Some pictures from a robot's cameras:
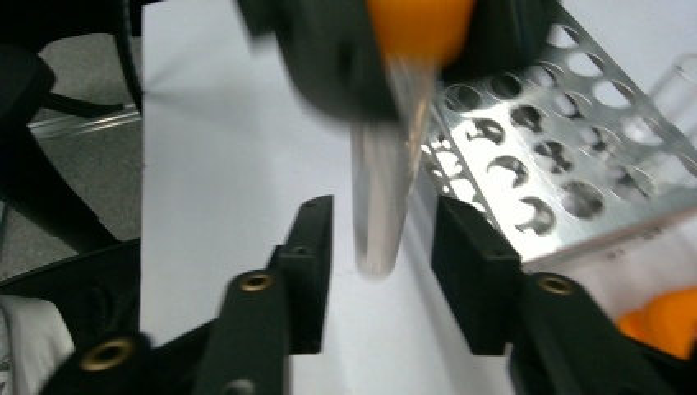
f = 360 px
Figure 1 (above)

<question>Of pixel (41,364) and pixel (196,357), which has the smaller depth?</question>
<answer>pixel (196,357)</answer>
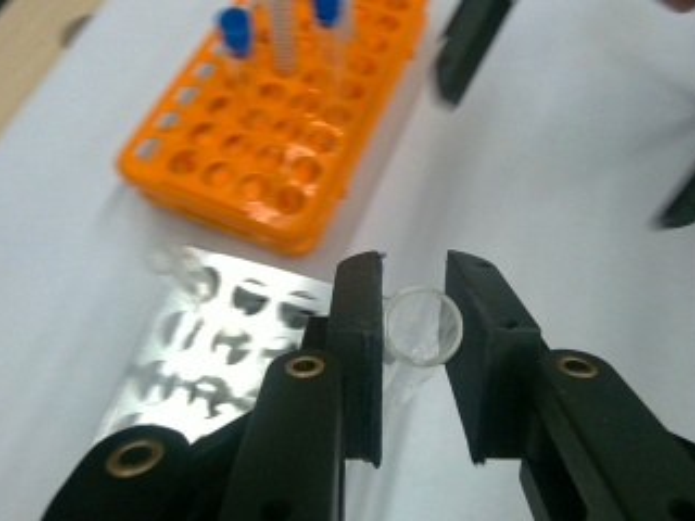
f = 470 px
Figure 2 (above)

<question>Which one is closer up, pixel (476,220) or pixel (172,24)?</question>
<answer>The closer one is pixel (476,220).</answer>
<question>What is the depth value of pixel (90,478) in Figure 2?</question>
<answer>I'd say 0.056 meters.</answer>
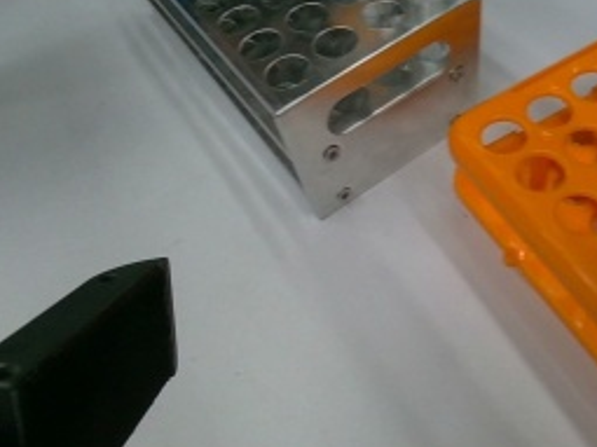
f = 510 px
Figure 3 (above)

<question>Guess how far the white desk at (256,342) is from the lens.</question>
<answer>It's 0.229 meters away.</answer>
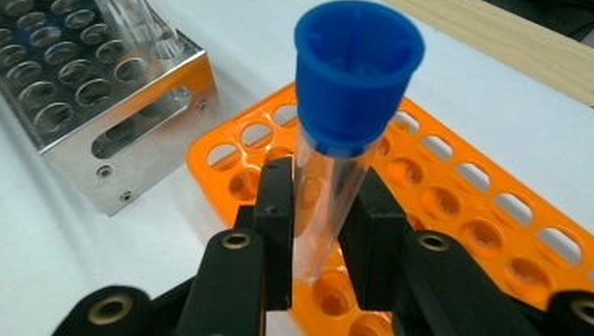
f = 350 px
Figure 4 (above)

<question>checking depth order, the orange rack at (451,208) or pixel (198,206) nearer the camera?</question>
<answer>The orange rack at (451,208) is closer to the camera.</answer>
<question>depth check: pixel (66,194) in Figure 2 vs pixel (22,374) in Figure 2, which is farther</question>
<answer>Looks like pixel (66,194) in Figure 2.</answer>
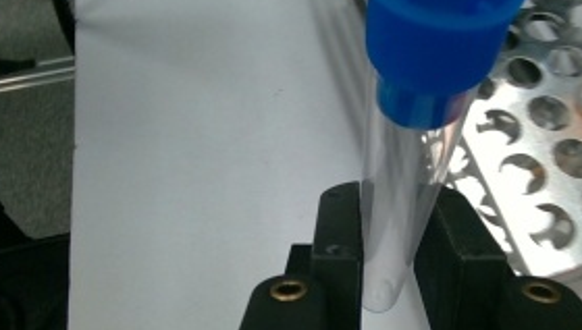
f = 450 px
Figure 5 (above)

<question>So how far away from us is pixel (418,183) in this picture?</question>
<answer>Depth: 0.063 meters.</answer>
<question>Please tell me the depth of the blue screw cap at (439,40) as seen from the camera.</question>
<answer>0.040 meters or so.</answer>
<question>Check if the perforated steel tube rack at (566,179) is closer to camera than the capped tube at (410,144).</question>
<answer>no</answer>
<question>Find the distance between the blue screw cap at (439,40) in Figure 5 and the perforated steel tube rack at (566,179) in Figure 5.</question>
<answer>The distance is about 0.155 meters.</answer>
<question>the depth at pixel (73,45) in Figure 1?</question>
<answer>Looks like 1.403 meters.</answer>
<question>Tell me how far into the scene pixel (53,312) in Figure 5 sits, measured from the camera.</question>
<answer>Approximately 0.356 meters.</answer>
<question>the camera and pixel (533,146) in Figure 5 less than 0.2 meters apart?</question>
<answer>yes</answer>
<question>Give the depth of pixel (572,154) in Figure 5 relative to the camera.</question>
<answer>It's 0.173 meters away.</answer>
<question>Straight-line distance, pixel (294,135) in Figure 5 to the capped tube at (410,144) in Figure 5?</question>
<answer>0.225 meters</answer>
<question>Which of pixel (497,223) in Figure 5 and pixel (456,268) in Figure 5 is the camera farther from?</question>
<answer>I think pixel (497,223) in Figure 5.</answer>
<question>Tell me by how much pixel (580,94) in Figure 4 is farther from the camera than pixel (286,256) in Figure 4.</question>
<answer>The gap is 0.218 meters.</answer>
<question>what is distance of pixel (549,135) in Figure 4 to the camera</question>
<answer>Depth: 0.247 meters.</answer>
